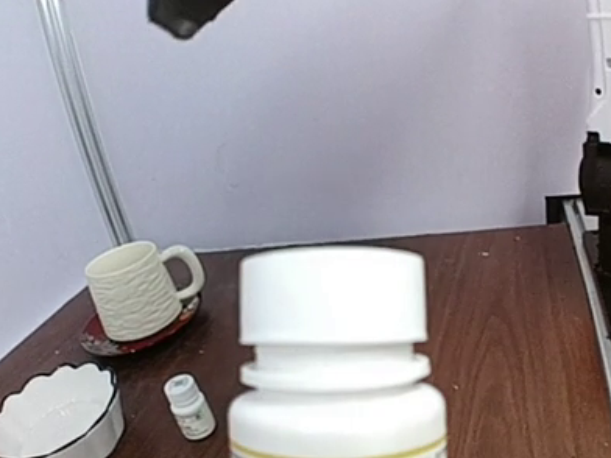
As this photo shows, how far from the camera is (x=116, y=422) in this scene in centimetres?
41.2

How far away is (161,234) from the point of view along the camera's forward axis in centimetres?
91.0

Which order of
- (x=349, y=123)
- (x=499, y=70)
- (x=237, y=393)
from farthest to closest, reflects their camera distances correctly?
1. (x=349, y=123)
2. (x=499, y=70)
3. (x=237, y=393)

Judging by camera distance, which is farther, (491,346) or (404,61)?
(404,61)

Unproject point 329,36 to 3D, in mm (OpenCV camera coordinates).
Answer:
(30, -255, 664)

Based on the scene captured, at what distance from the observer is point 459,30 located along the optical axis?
1.983 feet

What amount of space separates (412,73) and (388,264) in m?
0.62

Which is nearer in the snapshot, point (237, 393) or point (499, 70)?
point (237, 393)

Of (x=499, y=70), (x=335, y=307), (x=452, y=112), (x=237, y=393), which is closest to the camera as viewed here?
(x=335, y=307)

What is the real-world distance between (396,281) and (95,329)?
614mm

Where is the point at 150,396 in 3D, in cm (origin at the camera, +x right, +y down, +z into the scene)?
(-15.2, 16.1, 47.7)

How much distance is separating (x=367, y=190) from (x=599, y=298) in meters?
0.38

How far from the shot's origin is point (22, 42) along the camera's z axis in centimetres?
73.5

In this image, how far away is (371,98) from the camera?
26.85 inches

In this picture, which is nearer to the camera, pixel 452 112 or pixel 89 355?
pixel 89 355

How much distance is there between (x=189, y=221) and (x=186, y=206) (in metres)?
0.03

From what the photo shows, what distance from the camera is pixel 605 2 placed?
34.3cm

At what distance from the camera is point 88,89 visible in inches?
32.87

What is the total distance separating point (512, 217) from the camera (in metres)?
0.68

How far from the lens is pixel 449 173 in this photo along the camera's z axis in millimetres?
687

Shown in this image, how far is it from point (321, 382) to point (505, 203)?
2.196 feet

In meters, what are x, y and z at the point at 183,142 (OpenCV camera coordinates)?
(-0.195, -0.137, 0.813)

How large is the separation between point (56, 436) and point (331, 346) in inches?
18.39
